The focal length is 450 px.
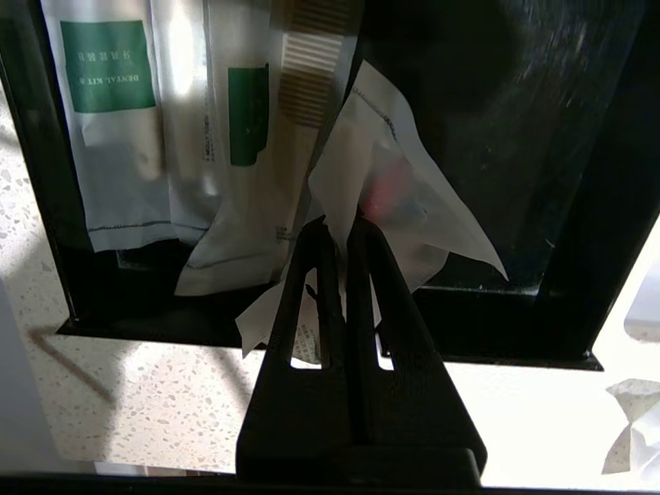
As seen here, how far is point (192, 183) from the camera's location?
172mm

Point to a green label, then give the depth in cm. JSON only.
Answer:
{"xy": [108, 69], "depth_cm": 14.6}

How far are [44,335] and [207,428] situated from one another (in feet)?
0.36

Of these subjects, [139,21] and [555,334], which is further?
[555,334]

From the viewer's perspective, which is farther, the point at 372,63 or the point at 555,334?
the point at 555,334

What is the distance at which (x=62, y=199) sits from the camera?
159 mm

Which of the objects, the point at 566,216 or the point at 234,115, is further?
the point at 566,216

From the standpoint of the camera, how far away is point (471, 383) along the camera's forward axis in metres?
0.25

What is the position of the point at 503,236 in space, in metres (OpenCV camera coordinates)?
(0.074, -0.005, 0.197)

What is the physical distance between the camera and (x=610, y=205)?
16.8cm

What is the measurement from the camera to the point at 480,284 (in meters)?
0.21

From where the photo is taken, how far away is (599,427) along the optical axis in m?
0.27

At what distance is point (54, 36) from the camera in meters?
0.14

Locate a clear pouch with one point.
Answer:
(411,212)

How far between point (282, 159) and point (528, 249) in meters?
0.11

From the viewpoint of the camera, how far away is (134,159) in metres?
0.17

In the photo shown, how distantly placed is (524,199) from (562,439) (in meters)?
0.17

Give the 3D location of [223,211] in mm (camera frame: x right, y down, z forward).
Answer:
(-38, -13, 156)
